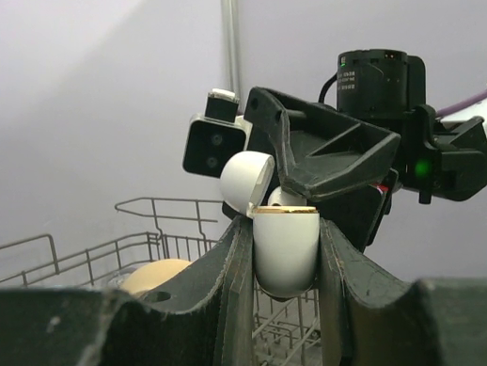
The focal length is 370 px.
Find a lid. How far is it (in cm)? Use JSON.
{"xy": [247, 180], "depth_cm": 12.5}
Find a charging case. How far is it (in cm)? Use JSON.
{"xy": [287, 260], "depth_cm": 11.4}
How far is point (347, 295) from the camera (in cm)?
7.4
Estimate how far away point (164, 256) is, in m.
0.756
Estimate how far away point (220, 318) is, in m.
0.070
